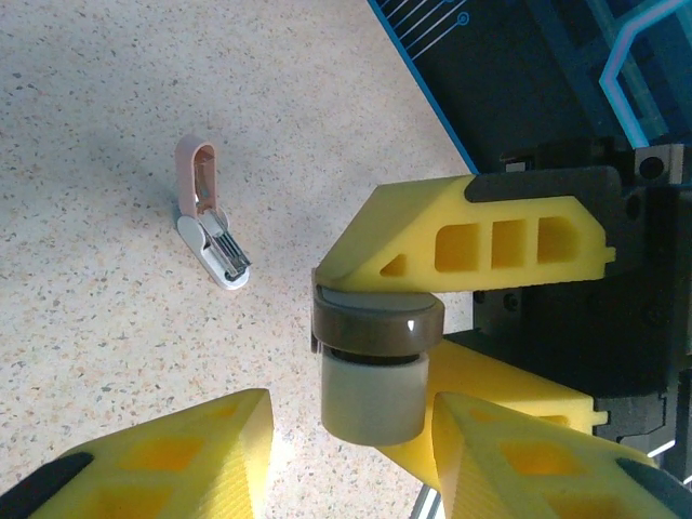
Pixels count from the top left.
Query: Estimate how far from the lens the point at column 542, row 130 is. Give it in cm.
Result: In this image, the depth of the point at column 542, row 130 is roughly 63.0 cm.
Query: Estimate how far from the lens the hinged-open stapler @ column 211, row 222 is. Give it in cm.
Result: In this image, the depth of the hinged-open stapler @ column 211, row 222 is roughly 30.1 cm.
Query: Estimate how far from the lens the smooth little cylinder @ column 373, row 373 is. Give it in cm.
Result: In this image, the depth of the smooth little cylinder @ column 373, row 373 is roughly 8.2 cm.
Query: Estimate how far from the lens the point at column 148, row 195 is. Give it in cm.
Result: In this image, the depth of the point at column 148, row 195 is roughly 30.1 cm.
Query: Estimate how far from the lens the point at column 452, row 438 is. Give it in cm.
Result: In this image, the depth of the point at column 452, row 438 is roughly 7.8 cm.
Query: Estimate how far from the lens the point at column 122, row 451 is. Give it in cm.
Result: In this image, the depth of the point at column 122, row 451 is roughly 6.4 cm.
